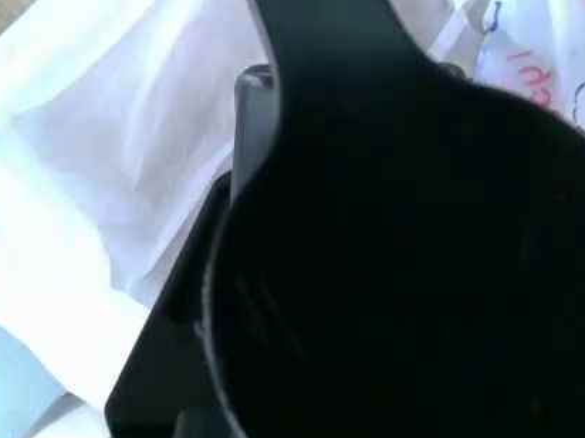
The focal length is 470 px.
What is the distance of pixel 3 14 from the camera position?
31.0 cm

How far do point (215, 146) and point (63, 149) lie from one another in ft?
0.25

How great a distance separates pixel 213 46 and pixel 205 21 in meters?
0.01

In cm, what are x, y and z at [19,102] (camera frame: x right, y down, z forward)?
(-11.8, -5.0, 19.4)

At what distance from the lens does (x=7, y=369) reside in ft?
3.66

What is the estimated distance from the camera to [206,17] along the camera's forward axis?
0.766 ft

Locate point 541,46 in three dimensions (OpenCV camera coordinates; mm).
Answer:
(120, -84, 224)

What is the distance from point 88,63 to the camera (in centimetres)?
20.6

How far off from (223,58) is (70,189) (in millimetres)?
107

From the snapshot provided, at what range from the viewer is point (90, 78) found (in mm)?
210

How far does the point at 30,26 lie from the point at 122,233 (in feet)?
0.34

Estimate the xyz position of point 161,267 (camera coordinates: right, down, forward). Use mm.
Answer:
(-71, 26, 248)

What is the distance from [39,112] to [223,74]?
9.8cm

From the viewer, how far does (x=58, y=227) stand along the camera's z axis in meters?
0.21

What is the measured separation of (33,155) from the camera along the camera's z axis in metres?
0.21

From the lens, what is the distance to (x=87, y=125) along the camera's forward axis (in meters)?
0.22

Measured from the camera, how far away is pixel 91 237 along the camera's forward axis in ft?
0.72

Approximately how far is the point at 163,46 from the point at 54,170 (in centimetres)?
8.1
